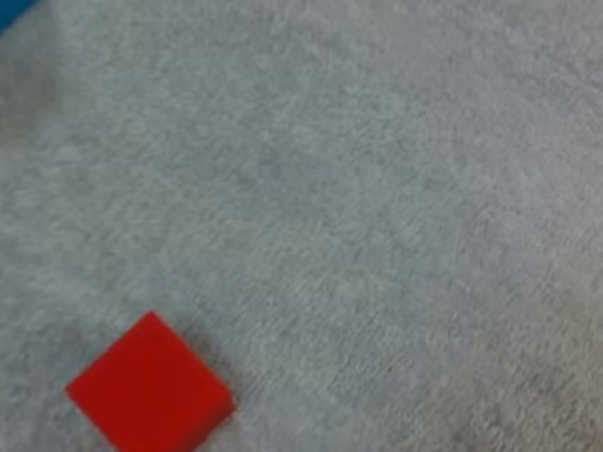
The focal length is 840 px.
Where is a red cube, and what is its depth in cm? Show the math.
Location: (150, 394)
Edges: (106, 440), (197, 354)
Apparent span = √((197 − 106)² + (440 − 354)²) = 125 px
Actual span ≈ 3.9 cm
Depth = focal length × actual span ÷ apparent span = 840 × 3.9 ÷ 125 = 26.2 cm
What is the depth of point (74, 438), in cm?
30.3
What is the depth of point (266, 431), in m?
0.302
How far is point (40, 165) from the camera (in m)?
0.327
